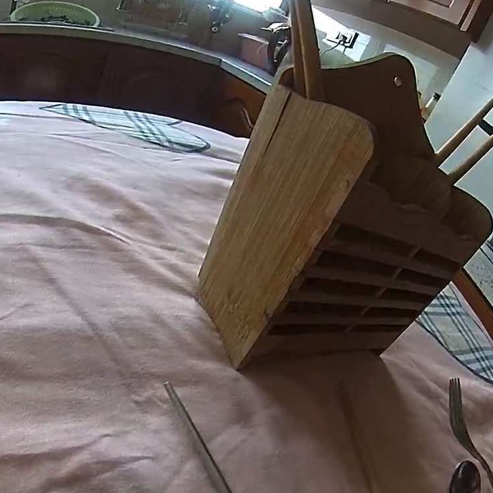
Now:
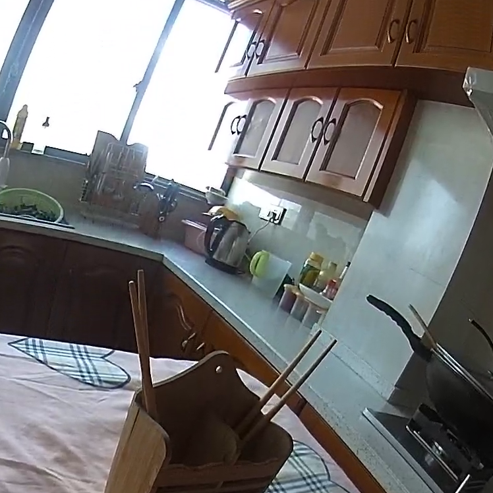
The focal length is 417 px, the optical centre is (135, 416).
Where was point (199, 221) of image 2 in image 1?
[258, 35]
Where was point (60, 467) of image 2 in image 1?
[125, 227]
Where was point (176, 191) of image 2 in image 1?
[229, 6]
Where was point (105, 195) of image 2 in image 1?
[147, 4]
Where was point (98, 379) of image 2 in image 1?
[167, 141]
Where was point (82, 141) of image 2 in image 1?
out of view
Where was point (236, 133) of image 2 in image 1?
out of view
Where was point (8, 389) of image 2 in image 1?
[40, 144]
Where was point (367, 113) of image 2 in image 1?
out of view
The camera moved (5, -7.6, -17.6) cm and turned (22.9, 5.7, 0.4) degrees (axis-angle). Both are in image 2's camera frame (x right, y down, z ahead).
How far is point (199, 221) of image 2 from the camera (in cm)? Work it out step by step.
Same point in image 1: (258, 35)
Lens distortion: too large to triangulate
Estimated depth ≈ 205.5 cm
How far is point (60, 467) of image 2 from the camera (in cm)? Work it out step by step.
Same point in image 1: (125, 227)
Lens distortion: too large to triangulate
Estimated depth ≈ 47.8 cm
